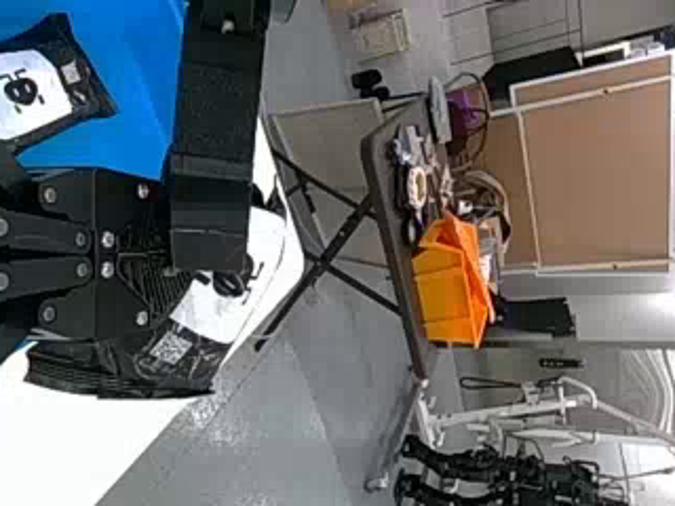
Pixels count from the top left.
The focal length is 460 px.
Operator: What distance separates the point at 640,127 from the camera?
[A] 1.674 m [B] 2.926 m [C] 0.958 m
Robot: B
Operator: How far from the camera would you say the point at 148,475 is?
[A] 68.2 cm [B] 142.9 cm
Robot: B
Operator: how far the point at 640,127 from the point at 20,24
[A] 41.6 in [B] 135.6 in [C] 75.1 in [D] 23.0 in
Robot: B
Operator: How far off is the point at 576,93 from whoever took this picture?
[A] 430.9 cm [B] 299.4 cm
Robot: B
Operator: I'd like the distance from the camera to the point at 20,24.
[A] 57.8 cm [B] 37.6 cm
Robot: B
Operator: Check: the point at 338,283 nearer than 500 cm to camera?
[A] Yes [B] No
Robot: A
